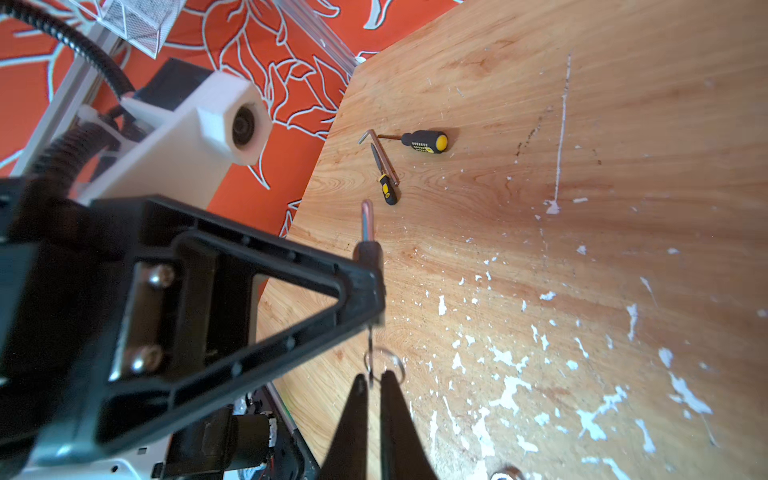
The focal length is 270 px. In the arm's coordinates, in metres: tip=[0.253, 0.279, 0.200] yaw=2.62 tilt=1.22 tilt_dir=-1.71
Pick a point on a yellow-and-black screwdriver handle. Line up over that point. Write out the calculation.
Yellow-and-black screwdriver handle: pixel (388, 189)
Where the gripper would land: (372, 385)
Gap right in the image ≈ -0.130 m, ignoring height (the point only appears right of the landing spot because of the viewpoint)
Gap up in the image ≈ 0.274 m
Image right, in the arm's axes = (cos(yaw), sin(yaw)) = (cos(2.62), sin(2.62)) = (-0.867, 0.498)
Image up, in the arm's axes = (-sin(yaw), cos(yaw)) = (-0.498, -0.867)
Move = gap right · image right + gap up · image up = -0.130 · (-0.867, 0.498) + 0.274 · (-0.498, -0.867) = (-0.024, -0.302) m
New position = tip + move = (0.253, 0.279) + (-0.024, -0.302) = (0.229, -0.023) m
Length of the move = √((-0.024)² + (-0.302)²) = 0.303 m
Already lined up (within 0.02 m)? 0.303 ≥ 0.02, so no
